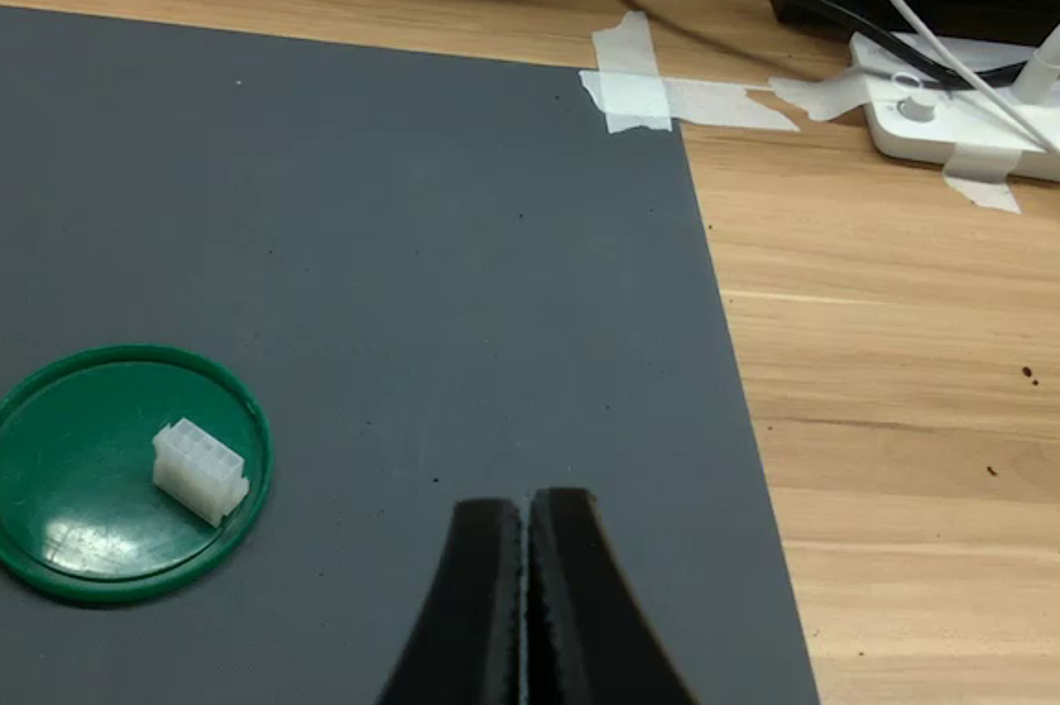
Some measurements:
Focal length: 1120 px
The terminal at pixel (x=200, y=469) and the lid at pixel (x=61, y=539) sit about 0.043m from each other.
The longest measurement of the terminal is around 0.031m.
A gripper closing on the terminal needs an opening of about 0.020m.
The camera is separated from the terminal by 0.321m.
